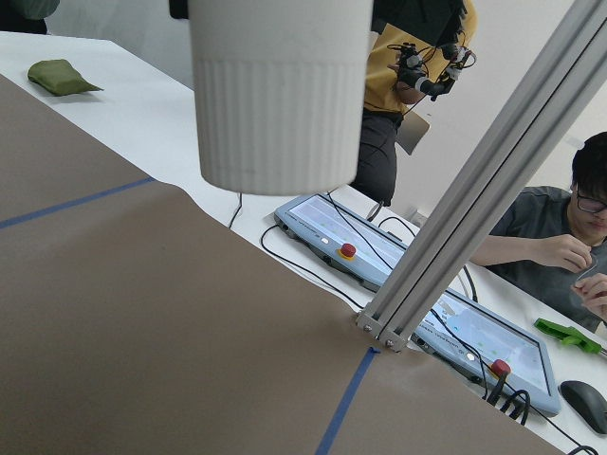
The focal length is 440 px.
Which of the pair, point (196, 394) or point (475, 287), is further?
point (475, 287)

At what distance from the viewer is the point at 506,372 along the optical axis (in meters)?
0.697

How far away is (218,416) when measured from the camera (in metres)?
0.384

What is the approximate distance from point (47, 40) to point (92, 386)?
121.2 centimetres

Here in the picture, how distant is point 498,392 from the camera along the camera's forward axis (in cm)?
64.9

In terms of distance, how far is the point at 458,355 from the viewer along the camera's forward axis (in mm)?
746

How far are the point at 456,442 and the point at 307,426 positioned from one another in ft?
0.592

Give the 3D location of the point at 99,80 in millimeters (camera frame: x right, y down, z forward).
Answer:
(-538, -383, 1147)

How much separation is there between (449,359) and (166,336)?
506 mm

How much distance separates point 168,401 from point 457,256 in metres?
0.327

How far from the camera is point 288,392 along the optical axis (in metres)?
0.437

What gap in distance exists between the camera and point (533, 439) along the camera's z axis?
1.751ft

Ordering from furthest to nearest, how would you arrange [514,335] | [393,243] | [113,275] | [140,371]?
[393,243]
[514,335]
[113,275]
[140,371]

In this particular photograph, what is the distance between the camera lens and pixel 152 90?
1242 millimetres

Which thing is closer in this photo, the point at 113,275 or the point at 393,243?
the point at 113,275

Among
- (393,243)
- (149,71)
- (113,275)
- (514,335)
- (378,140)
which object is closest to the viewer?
(113,275)

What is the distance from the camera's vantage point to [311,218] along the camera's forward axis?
93.4 centimetres

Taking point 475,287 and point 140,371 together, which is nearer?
point 140,371

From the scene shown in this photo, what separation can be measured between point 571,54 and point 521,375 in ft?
1.941

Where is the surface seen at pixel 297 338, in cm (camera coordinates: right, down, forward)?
(-0.9, 13.0, 50.7)

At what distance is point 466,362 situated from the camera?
74.0 cm

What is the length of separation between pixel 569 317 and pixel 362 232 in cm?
64.7

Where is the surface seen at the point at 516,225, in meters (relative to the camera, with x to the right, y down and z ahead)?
(0.591, -0.003, 1.225)
